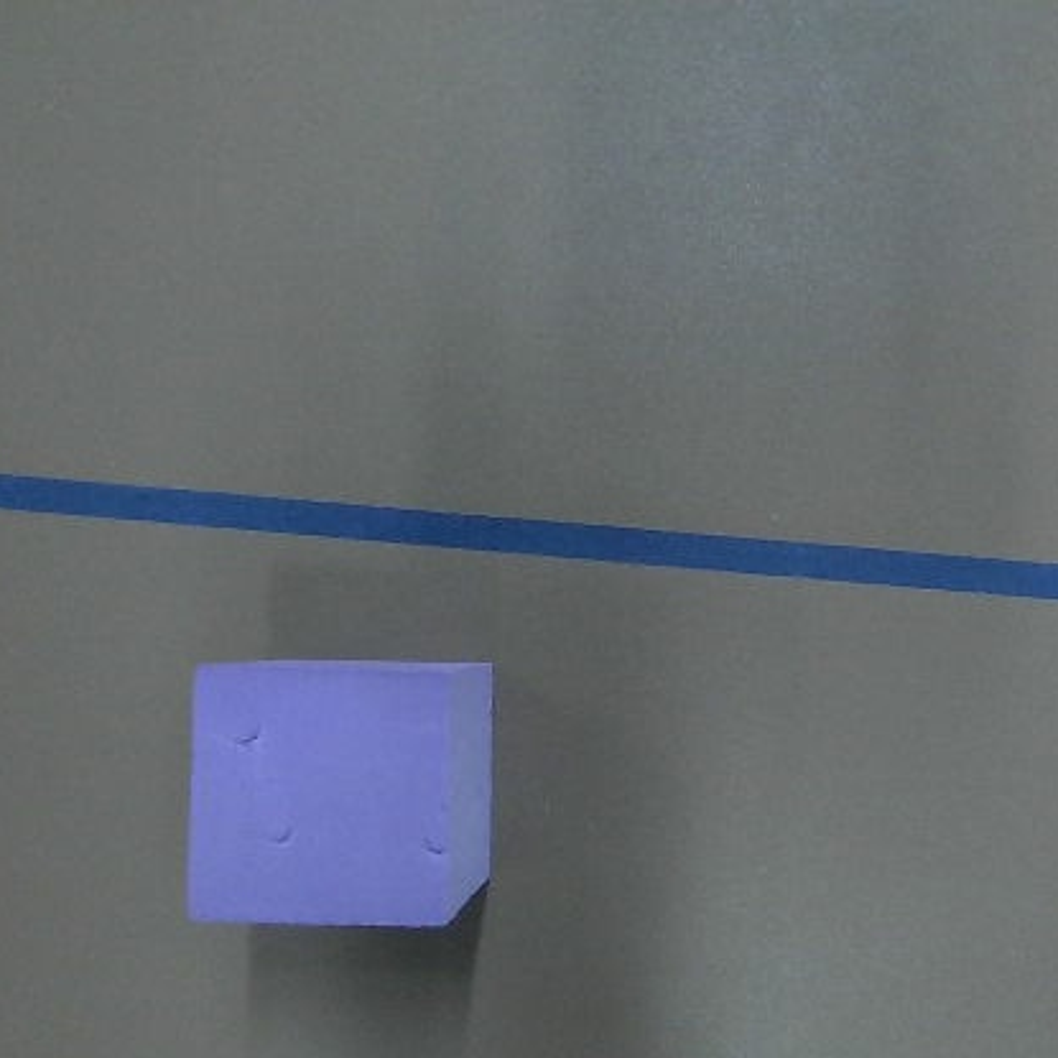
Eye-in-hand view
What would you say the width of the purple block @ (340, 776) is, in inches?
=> roughly 3.0 inches
